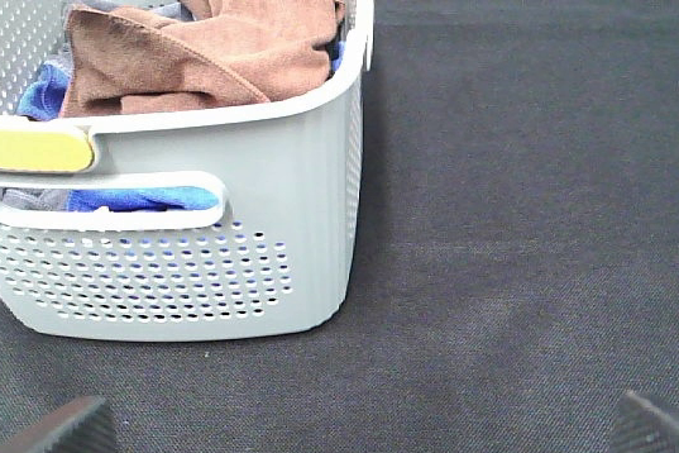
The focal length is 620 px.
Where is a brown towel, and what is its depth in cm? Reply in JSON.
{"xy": [204, 57], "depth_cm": 42.9}
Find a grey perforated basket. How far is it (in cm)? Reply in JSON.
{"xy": [216, 141], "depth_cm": 28.0}
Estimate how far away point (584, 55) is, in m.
0.644
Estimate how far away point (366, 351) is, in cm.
41.8
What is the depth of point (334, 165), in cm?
32.6
